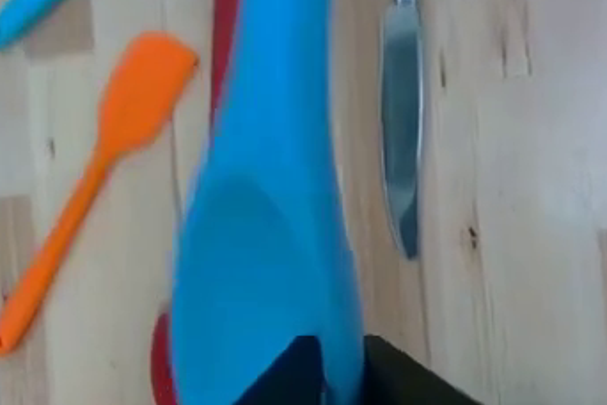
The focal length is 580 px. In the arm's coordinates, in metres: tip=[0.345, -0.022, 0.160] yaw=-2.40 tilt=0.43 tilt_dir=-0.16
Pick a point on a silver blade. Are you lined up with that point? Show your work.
Silver blade: at (402, 61)
Spot straight below the gripper: (407, 291)
Offset right in the image ≈ -0.003 m
Offset up in the image ≈ 0.107 m
Image right, in the arm's axes = (cos(yaw), sin(yaw)) = (cos(-2.40), sin(-2.40)) = (-0.737, -0.675)
Image up, in the arm's axes = (-sin(yaw), cos(yaw)) = (0.675, -0.737)
Move = offset right · image right + offset up · image up = -0.003 · (-0.737, -0.675) + 0.107 · (0.675, -0.737) = (0.074, -0.077) m
Target = tip + move = (0.345, -0.022) + (0.074, -0.077) = (0.419, -0.099) m
Distance to move = √(0.074² + (-0.077)²) = 0.107 m
Lined up (within 0.02 m)? 0.107 ≥ 0.02, so no
